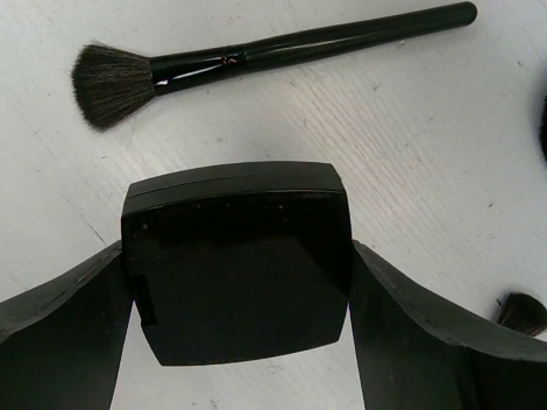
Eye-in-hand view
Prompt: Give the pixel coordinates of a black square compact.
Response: (x=233, y=268)

